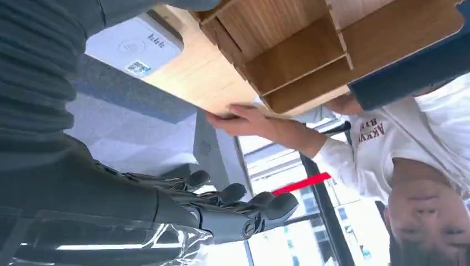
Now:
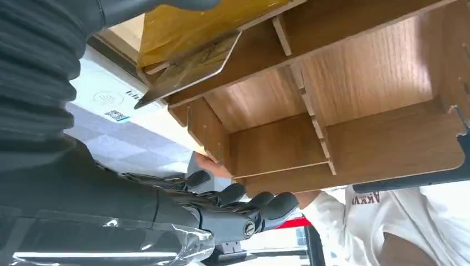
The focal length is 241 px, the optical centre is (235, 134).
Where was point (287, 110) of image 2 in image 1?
[299, 21]
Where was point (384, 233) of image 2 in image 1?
[393, 159]
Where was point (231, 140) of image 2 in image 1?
[252, 66]
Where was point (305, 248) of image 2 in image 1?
[317, 211]
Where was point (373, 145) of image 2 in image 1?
[381, 36]
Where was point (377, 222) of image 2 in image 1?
[385, 151]
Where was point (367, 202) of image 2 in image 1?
[373, 136]
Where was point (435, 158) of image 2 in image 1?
[438, 29]
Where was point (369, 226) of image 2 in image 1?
[379, 157]
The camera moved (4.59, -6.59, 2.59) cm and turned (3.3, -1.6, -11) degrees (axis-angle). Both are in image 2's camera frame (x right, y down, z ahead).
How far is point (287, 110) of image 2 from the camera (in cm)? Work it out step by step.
Same point in image 1: (299, 21)
Lens distortion: small
Without the rotation = (299, 21) rotated by (-3.3, 1.6, 11) degrees = (323, 51)
Shift in y = 51 - 110 = -59 px
Pixels from centre = 51 - 134 = -83 px
Depth = (focal length * move down - pixels from centre * move ahead) / shift = (241 * (-6.59) - (-83) * 2.59) / (-59) = (-1588.19 - (-214.97)) / (-59) = -1373.22 / (-59) = 23.3 cm
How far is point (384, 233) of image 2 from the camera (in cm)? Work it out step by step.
Same point in image 1: (393, 159)
Lens distortion: small
Without the rotation = (393, 159) rotated by (-3.3, 1.6, 11) degrees = (395, 205)
Shift in y = 205 - 233 = -28 px
Pixels from centre = 205 - 134 = 71 px
Depth = (focal length * move down - pixels from centre * move ahead) / shift = (241 * (-6.59) - 71 * 2.59) / (-28) = (-1588.19 - 183.89) / (-28) = -1772.08 / (-28) = 63.3 cm
